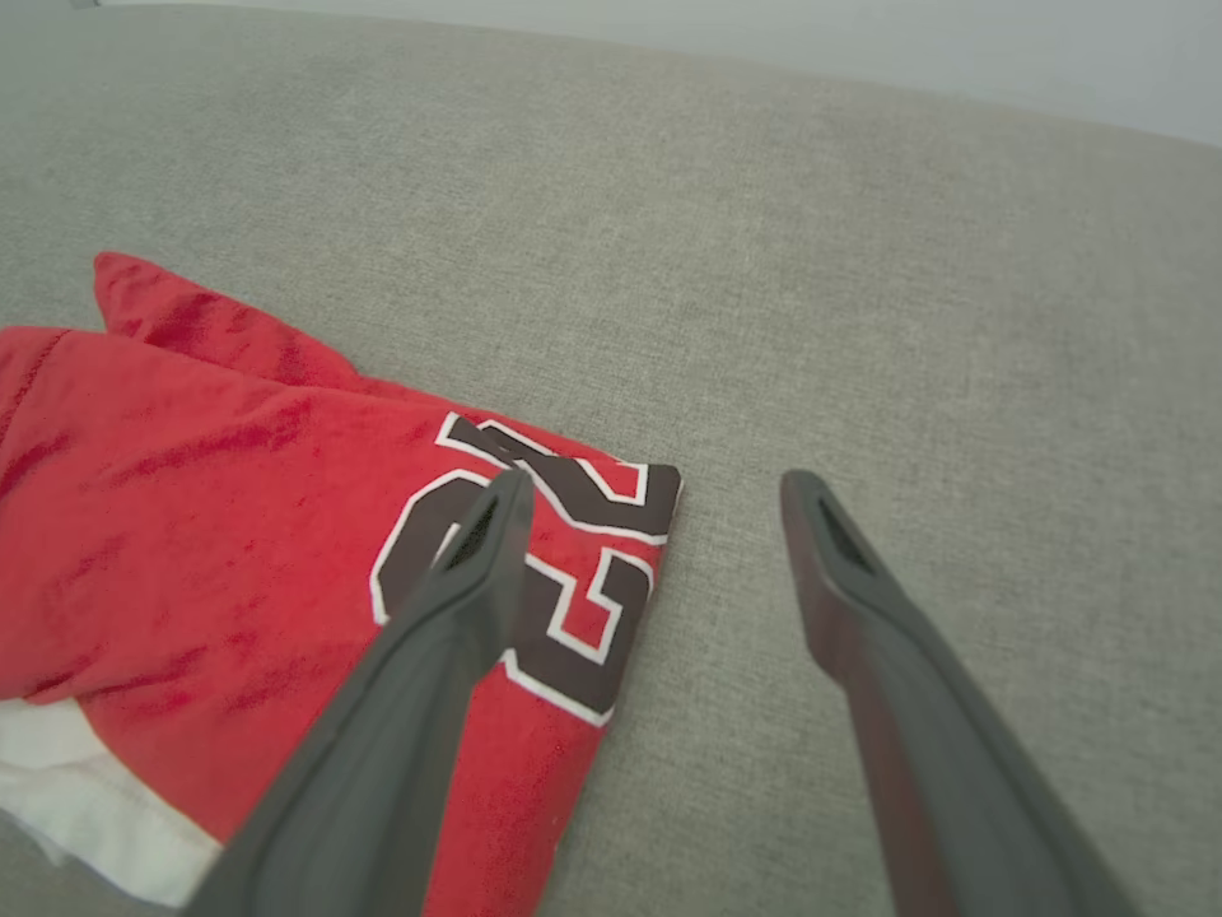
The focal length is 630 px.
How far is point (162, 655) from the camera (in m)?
0.159
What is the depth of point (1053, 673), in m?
0.177
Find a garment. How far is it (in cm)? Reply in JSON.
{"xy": [192, 494], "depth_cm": 17.6}
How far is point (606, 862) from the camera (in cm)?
16.3
